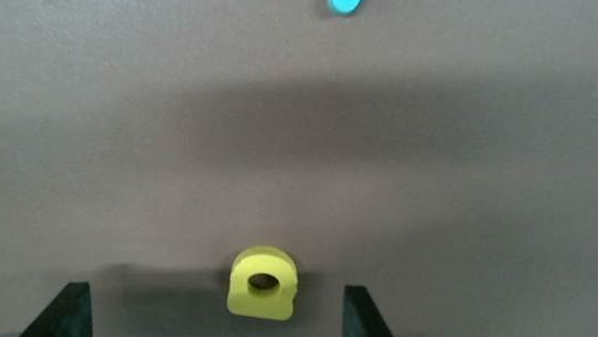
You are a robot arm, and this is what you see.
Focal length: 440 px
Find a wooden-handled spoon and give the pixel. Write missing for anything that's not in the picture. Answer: missing
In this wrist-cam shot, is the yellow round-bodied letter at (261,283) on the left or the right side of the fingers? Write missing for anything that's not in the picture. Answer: right
